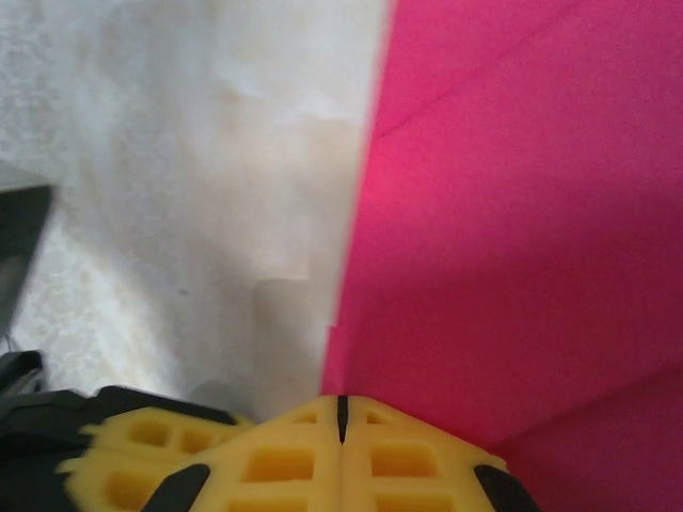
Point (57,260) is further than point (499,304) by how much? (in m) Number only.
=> 0.206
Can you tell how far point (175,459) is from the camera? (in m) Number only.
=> 0.103
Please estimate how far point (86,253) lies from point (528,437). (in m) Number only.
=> 0.231
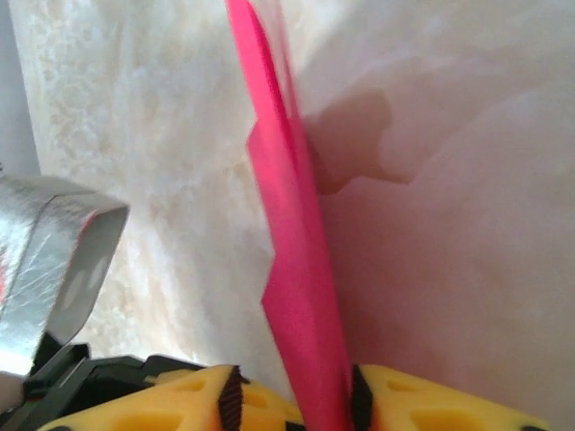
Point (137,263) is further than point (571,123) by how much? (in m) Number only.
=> 0.200
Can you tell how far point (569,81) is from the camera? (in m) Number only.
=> 0.072
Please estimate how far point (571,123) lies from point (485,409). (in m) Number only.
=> 0.053
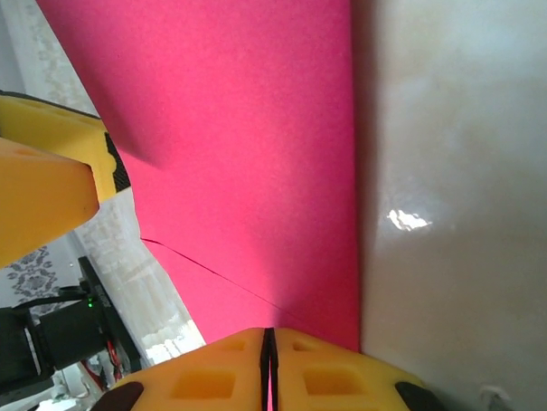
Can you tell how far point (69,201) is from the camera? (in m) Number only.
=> 0.090
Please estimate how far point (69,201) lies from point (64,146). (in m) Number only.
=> 0.059
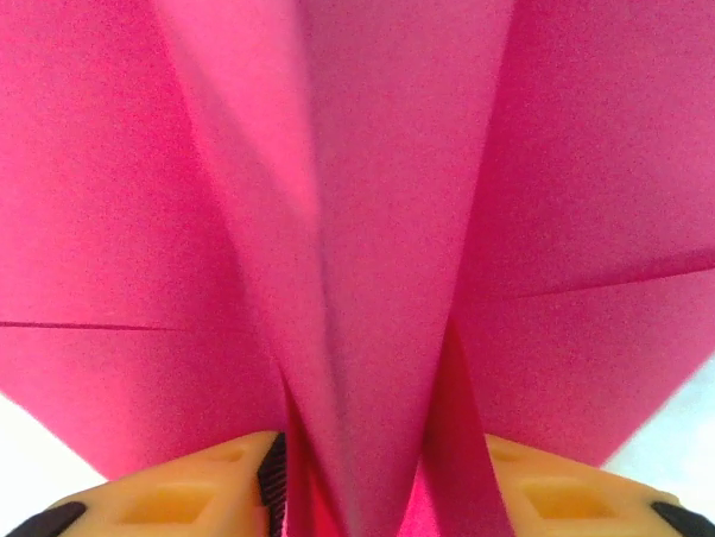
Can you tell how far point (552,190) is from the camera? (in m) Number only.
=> 0.078
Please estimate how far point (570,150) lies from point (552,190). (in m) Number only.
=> 0.007
